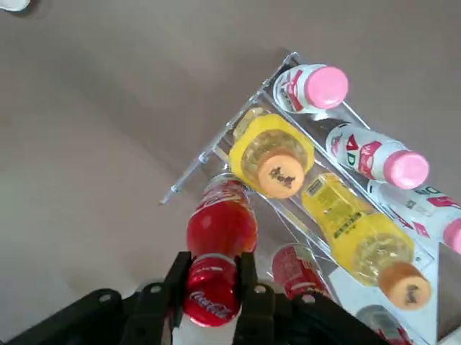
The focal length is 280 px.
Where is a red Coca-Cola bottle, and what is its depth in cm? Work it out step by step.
Location: (223, 228)
Edge pixels: (188, 248), (251, 250)
Apparent span = sqrt((251 - 188)**2 + (250 - 248)**2) = 63 px
True span ~ 3.8 cm
Depth = focal length * true span / apparent span = 280 * 3.8 / 63 = 16.9 cm
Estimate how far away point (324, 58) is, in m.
0.439
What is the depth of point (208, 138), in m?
0.479
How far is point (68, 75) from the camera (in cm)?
46.1
